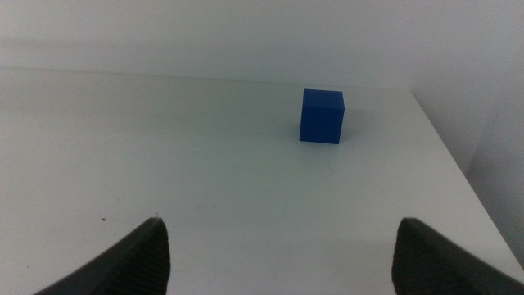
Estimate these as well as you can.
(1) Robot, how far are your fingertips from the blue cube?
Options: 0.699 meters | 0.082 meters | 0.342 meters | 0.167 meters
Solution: 0.342 meters
